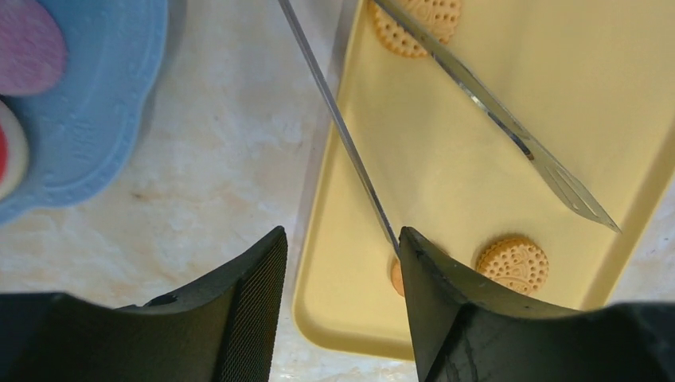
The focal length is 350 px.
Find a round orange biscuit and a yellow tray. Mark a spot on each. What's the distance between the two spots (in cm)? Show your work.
Round orange biscuit: at (514, 265), depth ≈ 23.1 cm
Yellow tray: at (477, 175), depth ≈ 22.2 cm
Gap in the image plane ≈ 6.7 cm
Depth gap = 23.1 - 22.2 = 0.9 cm
Total distance = sqrt(gap in the image plane^2 + depth gap^2) = sqrt(6.7^2 + 0.9^2) = 6.8 cm
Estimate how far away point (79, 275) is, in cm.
23.0
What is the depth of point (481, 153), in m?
0.22
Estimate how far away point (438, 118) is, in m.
0.21
